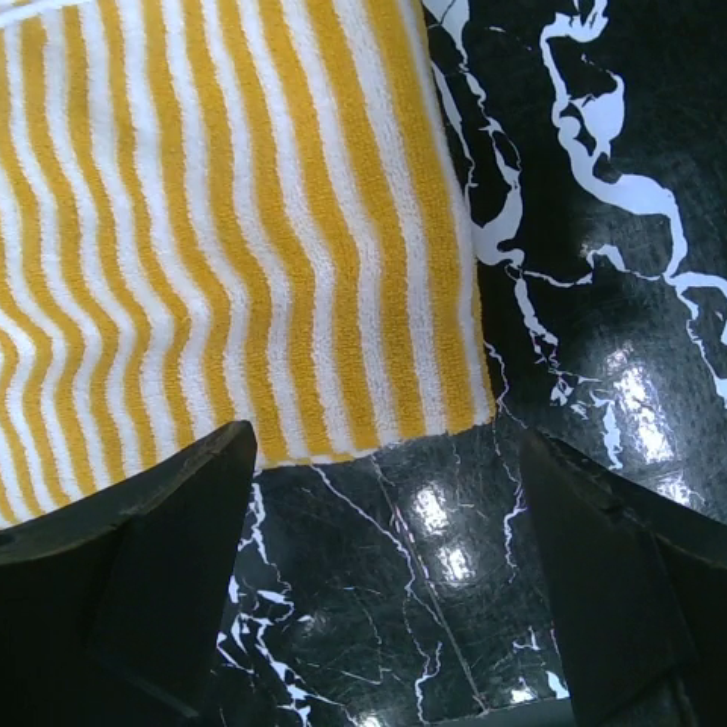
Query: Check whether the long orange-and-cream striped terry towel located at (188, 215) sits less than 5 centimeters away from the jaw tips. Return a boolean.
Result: false
